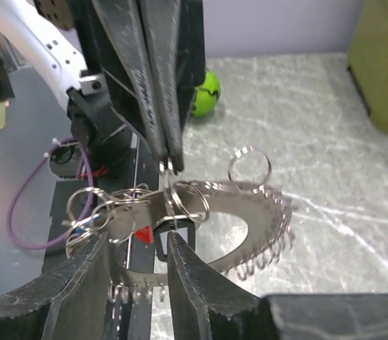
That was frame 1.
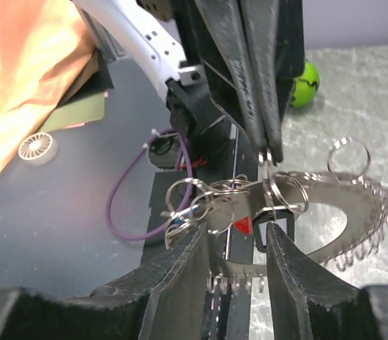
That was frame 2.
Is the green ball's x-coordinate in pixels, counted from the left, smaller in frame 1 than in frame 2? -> yes
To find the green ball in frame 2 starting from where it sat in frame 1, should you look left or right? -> right
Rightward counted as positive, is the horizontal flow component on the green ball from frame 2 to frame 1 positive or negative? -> negative
